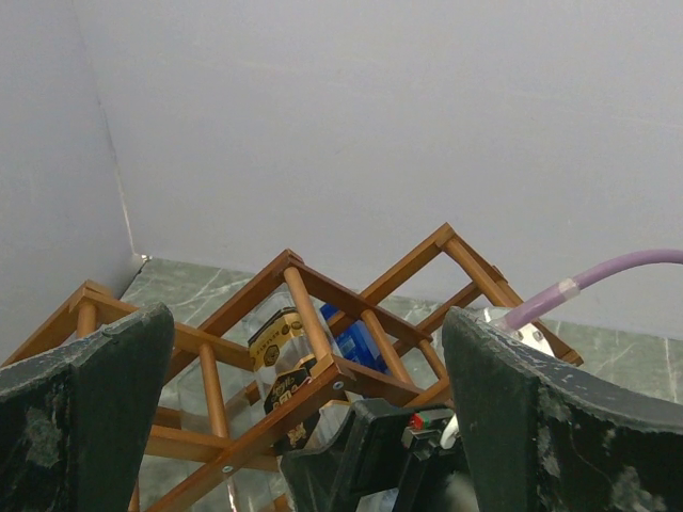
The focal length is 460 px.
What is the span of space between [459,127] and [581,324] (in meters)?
0.354

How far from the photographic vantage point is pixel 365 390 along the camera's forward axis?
12.99 inches

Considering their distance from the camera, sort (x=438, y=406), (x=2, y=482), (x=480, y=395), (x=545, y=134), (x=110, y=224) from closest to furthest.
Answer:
1. (x=2, y=482)
2. (x=480, y=395)
3. (x=438, y=406)
4. (x=545, y=134)
5. (x=110, y=224)

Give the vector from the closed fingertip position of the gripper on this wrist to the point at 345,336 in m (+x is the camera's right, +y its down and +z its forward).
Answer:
(0.015, 0.064, 0.323)

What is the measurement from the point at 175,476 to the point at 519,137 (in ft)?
1.754

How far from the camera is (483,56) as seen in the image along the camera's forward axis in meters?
0.499

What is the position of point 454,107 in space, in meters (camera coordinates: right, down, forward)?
(0.129, -0.171, 0.534)

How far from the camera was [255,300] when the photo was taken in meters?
0.393

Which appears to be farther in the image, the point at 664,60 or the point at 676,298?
the point at 676,298

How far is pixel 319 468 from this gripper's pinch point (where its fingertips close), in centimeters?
16.1

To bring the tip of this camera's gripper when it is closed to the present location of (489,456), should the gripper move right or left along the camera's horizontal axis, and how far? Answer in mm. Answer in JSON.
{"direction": "right", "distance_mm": 47}

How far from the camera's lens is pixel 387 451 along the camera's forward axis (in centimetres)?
23.7

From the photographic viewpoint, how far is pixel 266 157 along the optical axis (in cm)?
60.5

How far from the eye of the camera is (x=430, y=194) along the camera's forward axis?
23.72 inches

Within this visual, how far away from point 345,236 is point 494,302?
12.39 inches

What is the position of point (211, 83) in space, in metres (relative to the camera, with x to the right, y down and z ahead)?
(-0.159, -0.211, 0.558)

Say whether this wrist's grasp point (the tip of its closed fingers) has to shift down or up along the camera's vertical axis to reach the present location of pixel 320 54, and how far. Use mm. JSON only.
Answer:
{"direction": "up", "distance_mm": 246}

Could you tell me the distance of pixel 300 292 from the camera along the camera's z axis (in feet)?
1.173

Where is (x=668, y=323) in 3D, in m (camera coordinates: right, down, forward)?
(0.465, 0.096, 0.664)

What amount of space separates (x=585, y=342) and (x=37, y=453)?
0.705 metres

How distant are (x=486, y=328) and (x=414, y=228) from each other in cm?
52.0

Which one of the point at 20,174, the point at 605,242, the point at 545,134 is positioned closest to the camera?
the point at 20,174

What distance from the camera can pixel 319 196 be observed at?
2.064 feet

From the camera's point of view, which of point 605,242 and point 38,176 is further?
point 605,242

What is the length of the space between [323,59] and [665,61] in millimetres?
354

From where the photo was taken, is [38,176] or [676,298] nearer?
[38,176]

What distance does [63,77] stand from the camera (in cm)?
51.6
